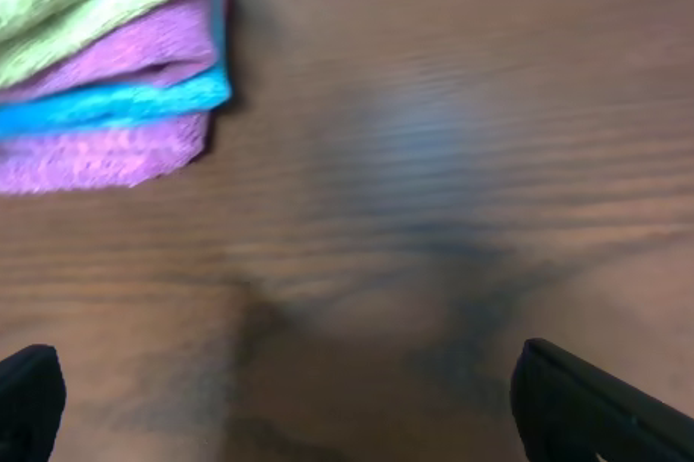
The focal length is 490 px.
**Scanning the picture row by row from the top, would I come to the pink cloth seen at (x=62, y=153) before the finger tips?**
yes

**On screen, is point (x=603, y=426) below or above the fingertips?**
below

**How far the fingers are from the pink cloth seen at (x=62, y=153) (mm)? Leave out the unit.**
165

